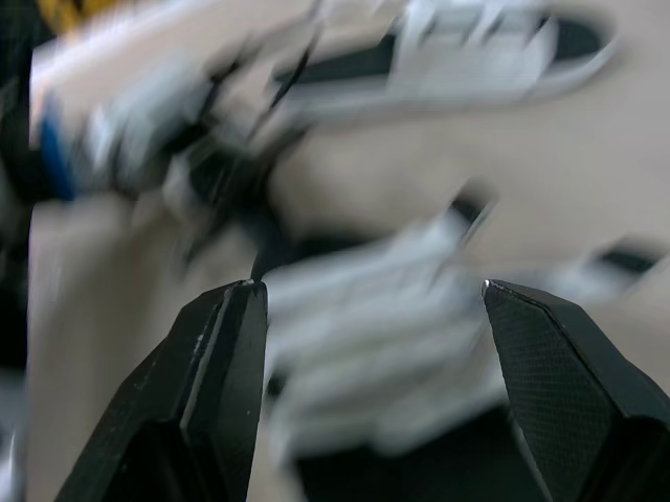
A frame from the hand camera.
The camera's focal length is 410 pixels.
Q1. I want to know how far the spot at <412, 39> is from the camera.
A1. 29.8 cm

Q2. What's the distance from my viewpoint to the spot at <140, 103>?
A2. 23.4 cm

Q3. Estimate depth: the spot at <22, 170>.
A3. 28.1 cm

